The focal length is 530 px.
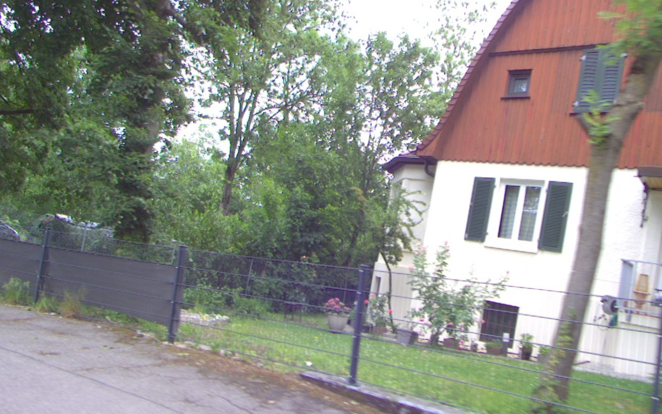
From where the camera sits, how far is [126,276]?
6890 mm

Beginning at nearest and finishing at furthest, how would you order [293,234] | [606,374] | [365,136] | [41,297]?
[41,297], [606,374], [293,234], [365,136]

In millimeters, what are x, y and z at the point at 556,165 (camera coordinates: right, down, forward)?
(4964, -875, 11653)

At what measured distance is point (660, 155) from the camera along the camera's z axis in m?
10.4

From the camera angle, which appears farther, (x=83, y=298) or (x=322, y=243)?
(x=322, y=243)

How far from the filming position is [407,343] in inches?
399

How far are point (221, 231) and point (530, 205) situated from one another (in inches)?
363

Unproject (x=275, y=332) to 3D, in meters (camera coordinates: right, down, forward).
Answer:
(-0.98, 2.14, 9.39)

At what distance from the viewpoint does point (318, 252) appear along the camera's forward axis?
17840mm

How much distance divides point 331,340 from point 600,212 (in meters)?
5.64

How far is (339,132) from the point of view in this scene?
18915 millimetres

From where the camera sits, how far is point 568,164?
37.7ft

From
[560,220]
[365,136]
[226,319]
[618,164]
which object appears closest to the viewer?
[618,164]

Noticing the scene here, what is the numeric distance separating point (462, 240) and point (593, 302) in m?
8.49

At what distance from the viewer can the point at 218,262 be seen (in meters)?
16.3

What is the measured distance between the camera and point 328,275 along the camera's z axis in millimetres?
18220

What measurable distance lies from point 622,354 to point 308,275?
930cm

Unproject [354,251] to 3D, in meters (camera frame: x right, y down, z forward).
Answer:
(0.83, 1.50, 18.48)

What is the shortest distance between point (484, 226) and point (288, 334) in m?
5.53

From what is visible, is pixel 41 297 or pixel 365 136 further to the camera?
pixel 365 136

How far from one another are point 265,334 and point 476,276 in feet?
13.4

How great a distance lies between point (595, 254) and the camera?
14.0ft

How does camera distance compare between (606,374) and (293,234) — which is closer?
(606,374)
